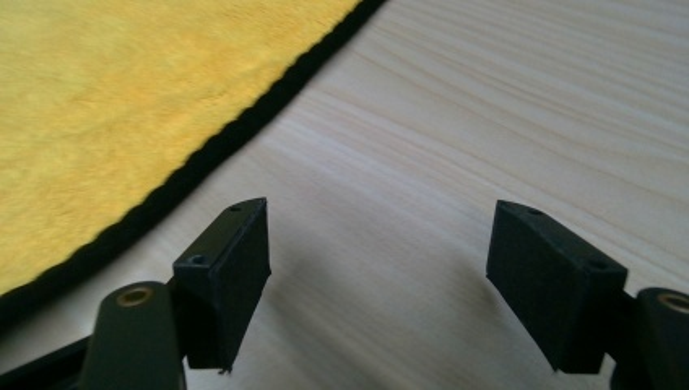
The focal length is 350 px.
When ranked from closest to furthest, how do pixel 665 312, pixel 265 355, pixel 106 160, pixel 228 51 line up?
pixel 665 312
pixel 265 355
pixel 106 160
pixel 228 51

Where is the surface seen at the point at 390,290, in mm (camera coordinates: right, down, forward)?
(15, 29, 108)

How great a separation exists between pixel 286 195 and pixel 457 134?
0.069 metres

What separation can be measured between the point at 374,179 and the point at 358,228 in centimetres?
2.0

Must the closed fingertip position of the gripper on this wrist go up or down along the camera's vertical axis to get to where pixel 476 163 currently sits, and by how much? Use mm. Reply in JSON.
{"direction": "up", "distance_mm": 20}

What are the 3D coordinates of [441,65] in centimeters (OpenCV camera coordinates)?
(4.3, -5.7, 15.4)

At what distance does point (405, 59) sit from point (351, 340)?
0.390ft

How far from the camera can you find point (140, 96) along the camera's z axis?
0.144 metres

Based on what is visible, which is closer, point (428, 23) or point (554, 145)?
point (554, 145)

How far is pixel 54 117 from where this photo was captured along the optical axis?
14.2 centimetres

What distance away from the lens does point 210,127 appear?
0.136 m

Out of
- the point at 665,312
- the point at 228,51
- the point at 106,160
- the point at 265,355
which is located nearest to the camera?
the point at 665,312

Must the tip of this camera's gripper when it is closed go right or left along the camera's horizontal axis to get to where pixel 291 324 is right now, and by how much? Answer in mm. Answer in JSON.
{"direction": "left", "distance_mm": 24}

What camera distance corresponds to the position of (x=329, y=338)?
10.2 centimetres

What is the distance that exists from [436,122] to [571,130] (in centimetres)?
5.2

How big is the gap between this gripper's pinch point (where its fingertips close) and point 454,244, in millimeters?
28

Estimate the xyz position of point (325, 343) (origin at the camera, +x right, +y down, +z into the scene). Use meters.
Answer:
(-0.005, 0.042, 0.101)

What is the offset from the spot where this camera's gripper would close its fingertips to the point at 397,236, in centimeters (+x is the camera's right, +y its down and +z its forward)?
(0.9, 0.5, 0.4)

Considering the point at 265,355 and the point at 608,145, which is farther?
the point at 608,145

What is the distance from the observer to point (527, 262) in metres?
0.079

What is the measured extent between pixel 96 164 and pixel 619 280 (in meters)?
0.158

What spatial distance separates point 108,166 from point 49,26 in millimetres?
97

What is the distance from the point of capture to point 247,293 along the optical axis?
7.7 centimetres

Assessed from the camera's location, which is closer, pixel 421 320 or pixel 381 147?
pixel 421 320

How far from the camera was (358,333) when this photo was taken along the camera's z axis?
0.335 ft

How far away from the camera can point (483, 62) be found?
0.155 m

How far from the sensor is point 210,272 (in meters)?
0.062
